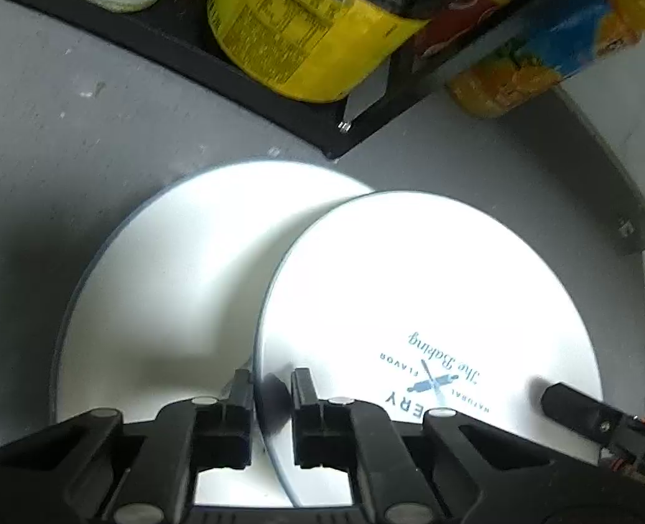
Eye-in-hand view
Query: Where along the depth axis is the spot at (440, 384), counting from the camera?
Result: The spot at (440, 384) sits about 19.5 cm away.
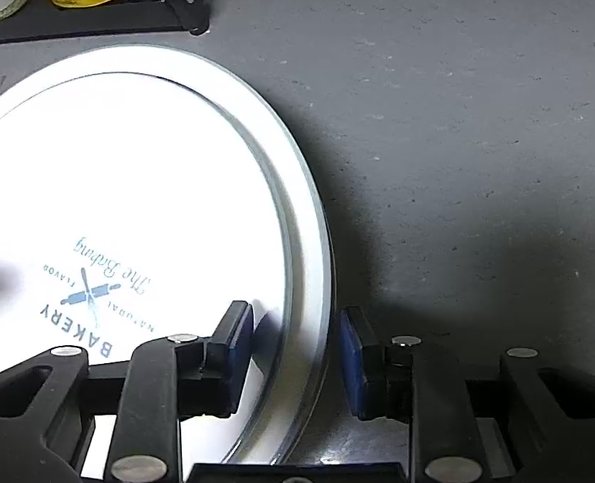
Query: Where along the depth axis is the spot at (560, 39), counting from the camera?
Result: The spot at (560, 39) sits about 20.9 cm away.
